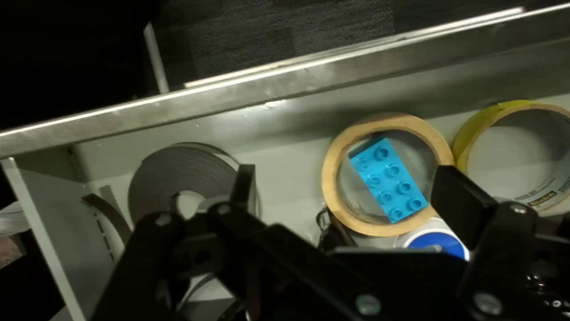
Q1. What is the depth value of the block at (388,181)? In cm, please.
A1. 26.1 cm.

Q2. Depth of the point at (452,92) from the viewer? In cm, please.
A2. 25.6 cm.

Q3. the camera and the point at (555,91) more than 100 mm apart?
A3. Yes.

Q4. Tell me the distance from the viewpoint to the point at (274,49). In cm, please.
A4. 102.8 cm.

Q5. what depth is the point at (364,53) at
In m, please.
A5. 0.205 m.

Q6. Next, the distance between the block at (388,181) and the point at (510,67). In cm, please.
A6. 12.4 cm.

